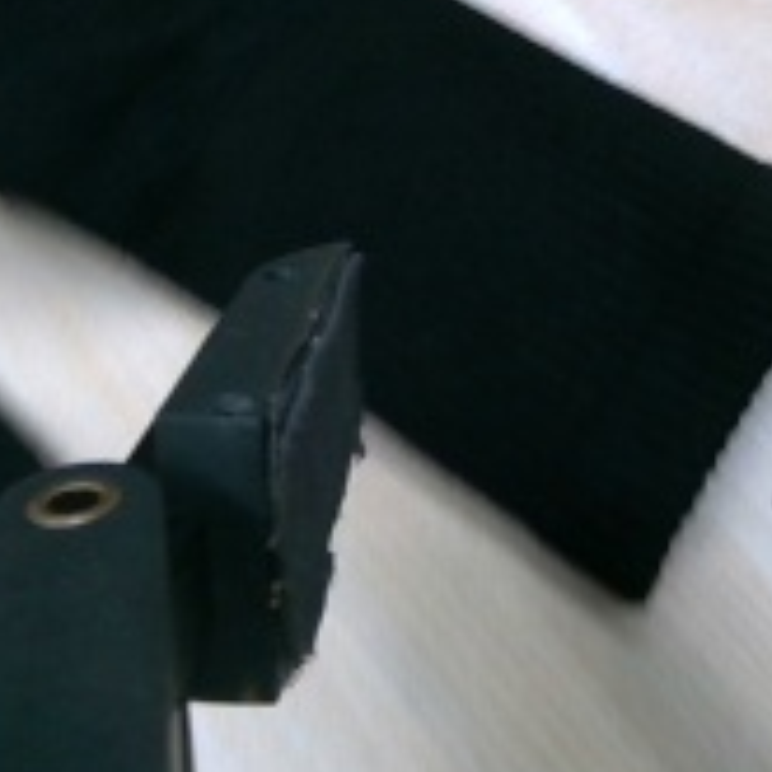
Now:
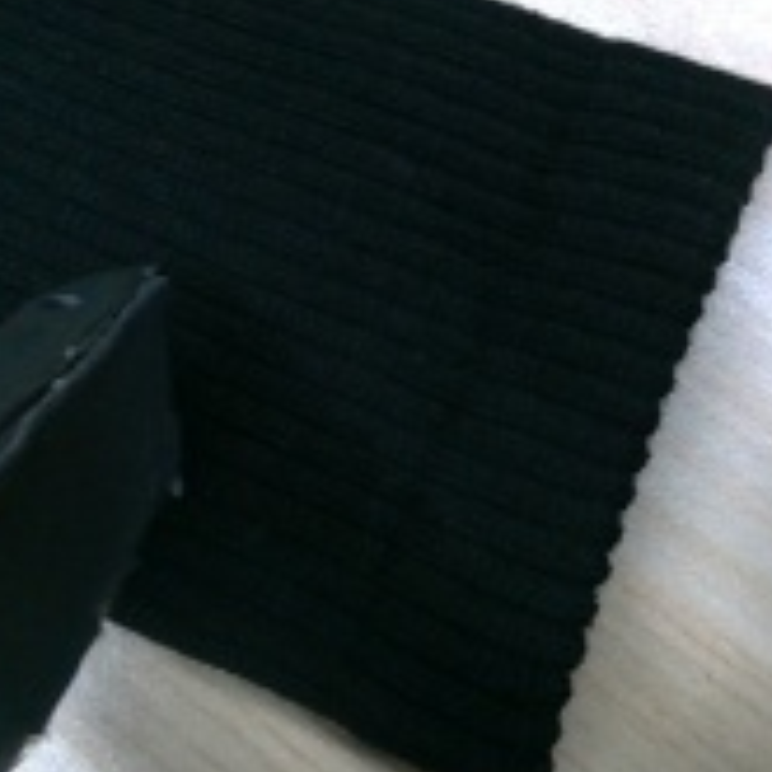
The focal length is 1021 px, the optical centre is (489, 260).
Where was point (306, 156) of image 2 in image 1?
[534, 201]
